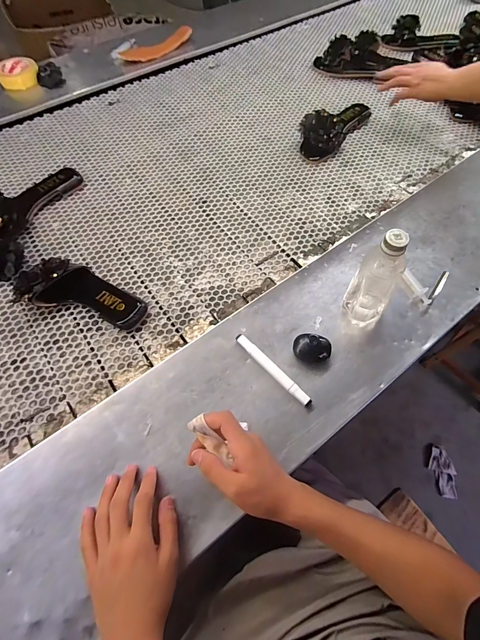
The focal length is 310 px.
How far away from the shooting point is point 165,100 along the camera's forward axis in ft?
3.011

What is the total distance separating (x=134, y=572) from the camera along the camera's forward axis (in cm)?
35.3

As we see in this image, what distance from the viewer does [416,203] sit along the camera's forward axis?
60.6 centimetres

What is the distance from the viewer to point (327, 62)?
902mm

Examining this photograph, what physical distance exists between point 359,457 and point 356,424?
10.6 cm

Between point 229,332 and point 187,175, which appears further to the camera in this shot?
point 187,175

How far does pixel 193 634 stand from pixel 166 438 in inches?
9.71

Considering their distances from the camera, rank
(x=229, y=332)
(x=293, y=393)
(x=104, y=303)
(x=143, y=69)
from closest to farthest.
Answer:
(x=293, y=393) → (x=229, y=332) → (x=104, y=303) → (x=143, y=69)

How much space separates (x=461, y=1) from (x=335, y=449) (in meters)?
1.751

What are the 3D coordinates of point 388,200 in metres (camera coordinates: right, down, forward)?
(0.334, -0.266, 0.666)

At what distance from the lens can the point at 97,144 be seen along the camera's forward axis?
2.802 feet

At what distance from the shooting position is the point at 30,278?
1.901ft

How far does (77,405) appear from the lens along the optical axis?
527mm

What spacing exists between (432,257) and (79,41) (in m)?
2.289

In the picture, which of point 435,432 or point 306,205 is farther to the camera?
point 435,432

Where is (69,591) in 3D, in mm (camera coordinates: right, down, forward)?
(-194, 314, 395)

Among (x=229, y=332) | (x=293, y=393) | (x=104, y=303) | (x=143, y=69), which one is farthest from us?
(x=143, y=69)

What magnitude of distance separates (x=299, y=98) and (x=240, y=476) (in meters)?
0.999

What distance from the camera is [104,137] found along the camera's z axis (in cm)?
86.7

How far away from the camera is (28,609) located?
15.39 inches

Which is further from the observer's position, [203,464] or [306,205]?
[306,205]

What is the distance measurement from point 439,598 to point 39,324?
69.1 cm

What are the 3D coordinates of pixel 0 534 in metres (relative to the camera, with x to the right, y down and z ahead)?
(-0.291, 0.264, 0.429)
